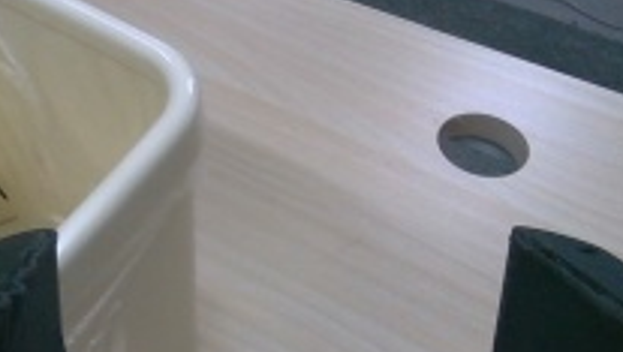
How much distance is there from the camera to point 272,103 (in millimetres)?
393

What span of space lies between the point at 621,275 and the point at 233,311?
232 mm

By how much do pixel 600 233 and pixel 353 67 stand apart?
168 millimetres

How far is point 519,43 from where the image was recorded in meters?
1.487

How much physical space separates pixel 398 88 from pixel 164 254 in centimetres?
24.5

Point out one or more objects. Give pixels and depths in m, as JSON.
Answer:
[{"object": "cream bin", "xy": [164, 130], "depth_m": 0.168}]

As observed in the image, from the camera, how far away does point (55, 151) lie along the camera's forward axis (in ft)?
0.834

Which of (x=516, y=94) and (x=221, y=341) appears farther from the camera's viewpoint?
(x=516, y=94)

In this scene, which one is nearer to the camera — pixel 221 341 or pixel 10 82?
pixel 10 82

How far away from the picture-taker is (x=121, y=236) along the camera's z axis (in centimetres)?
16.1

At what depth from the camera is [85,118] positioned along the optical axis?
0.734 feet

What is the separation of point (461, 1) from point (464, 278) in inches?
53.03

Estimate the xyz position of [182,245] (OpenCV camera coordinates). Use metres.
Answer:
(-0.043, 0.023, 0.212)

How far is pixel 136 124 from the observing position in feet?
0.686

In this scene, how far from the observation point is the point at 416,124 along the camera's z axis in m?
0.391

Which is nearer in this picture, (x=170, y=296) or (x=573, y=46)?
(x=170, y=296)

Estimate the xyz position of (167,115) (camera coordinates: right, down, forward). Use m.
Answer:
(-0.039, -0.016, 0.172)

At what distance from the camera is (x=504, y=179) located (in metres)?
0.368
